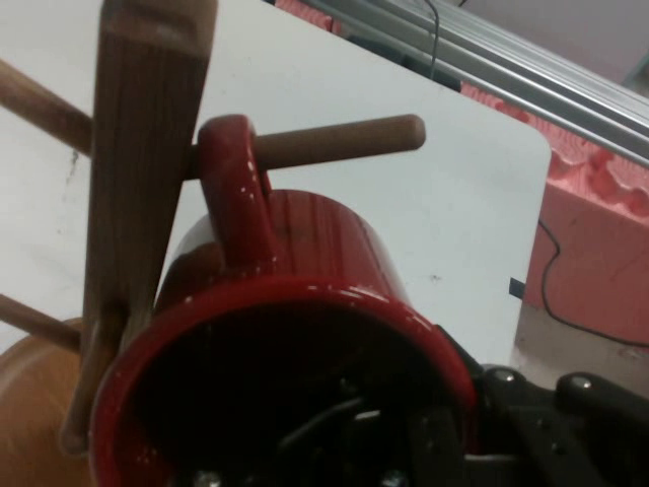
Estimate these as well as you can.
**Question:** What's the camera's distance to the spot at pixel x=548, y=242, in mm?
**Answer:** 1097 millimeters

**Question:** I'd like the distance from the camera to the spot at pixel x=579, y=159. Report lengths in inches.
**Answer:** 39.1 inches

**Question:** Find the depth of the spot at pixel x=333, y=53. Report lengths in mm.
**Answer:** 633 millimeters

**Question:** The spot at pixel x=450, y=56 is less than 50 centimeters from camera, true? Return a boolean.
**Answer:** false

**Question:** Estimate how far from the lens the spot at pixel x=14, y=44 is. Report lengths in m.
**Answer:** 0.534 meters

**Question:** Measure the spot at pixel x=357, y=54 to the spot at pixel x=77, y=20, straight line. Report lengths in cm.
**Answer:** 27.1 centimeters

